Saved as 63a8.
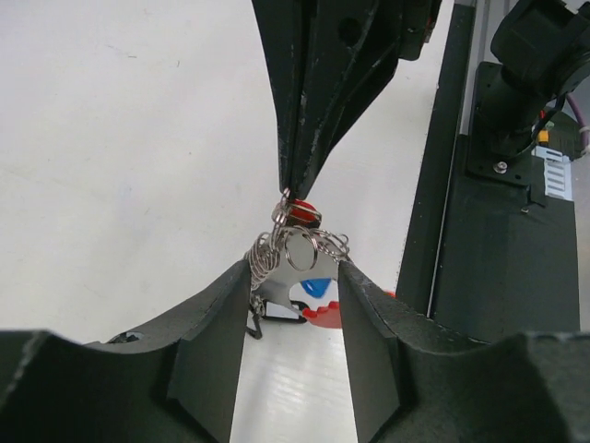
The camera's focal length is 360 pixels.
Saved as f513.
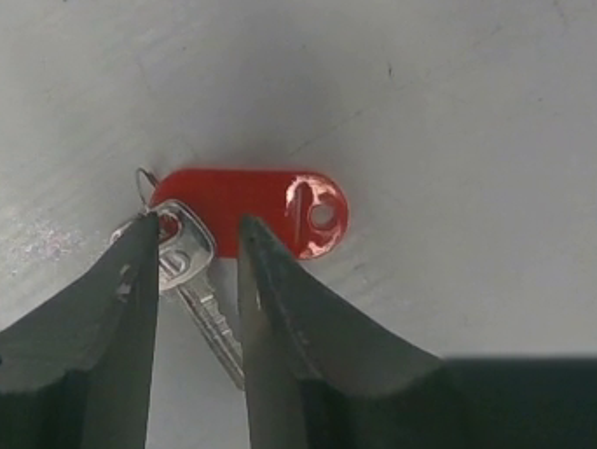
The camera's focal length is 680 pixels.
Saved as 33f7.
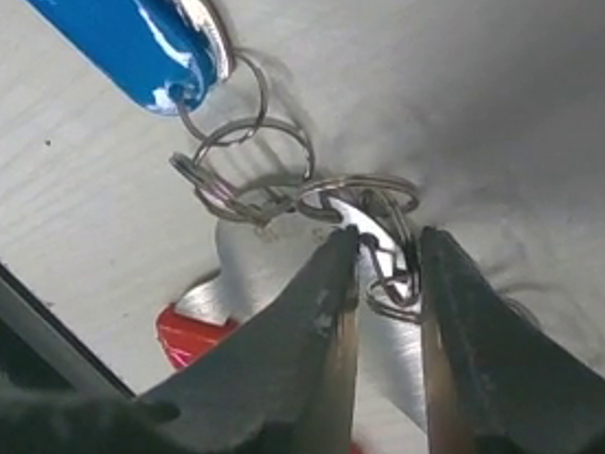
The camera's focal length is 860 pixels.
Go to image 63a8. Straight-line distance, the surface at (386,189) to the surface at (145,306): 27cm.
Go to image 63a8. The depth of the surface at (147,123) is 44cm.
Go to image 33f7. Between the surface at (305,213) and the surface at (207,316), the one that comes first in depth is the surface at (305,213).
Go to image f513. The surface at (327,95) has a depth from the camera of 17cm.
